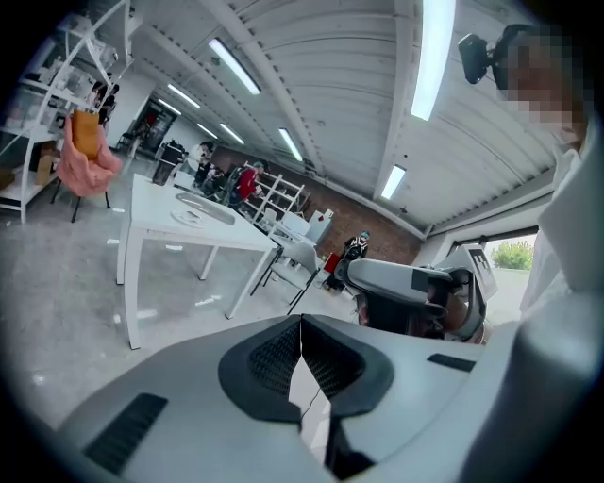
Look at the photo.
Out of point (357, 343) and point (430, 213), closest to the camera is point (357, 343).
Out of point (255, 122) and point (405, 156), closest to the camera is point (405, 156).
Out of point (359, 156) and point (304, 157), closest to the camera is point (359, 156).
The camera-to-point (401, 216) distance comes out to 365 centimeters.
